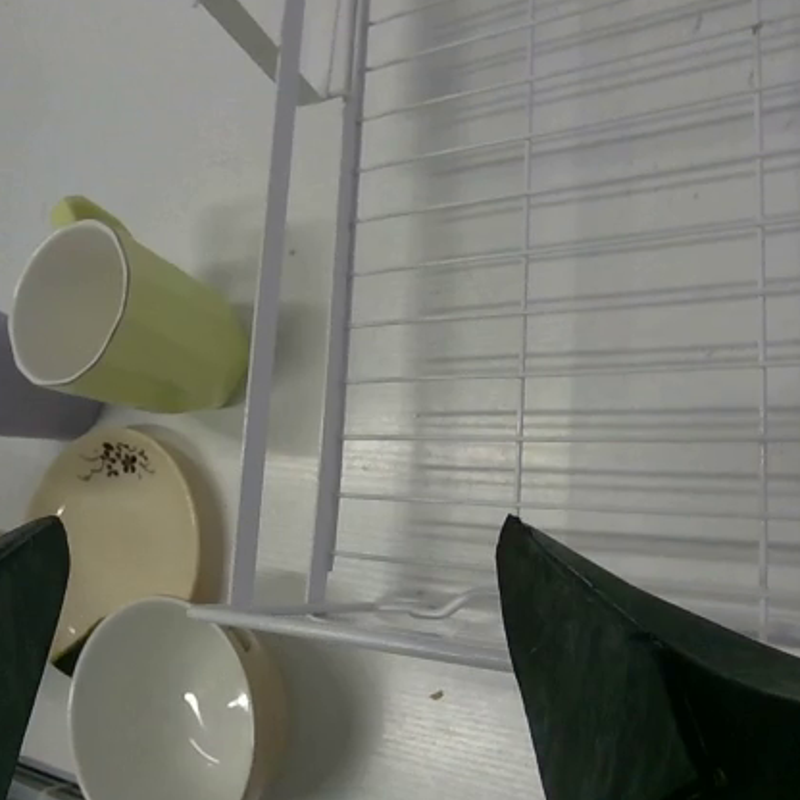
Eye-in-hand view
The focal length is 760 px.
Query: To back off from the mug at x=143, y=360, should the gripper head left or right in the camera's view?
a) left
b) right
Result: b
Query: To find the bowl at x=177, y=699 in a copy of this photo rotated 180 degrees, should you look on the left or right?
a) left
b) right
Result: b
